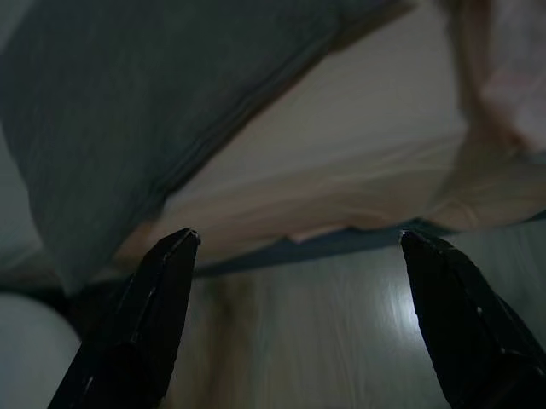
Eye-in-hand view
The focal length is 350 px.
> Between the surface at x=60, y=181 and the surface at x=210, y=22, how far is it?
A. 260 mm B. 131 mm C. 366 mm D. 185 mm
D
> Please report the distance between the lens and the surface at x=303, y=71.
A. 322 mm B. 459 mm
A
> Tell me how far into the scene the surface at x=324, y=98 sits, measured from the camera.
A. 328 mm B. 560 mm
A
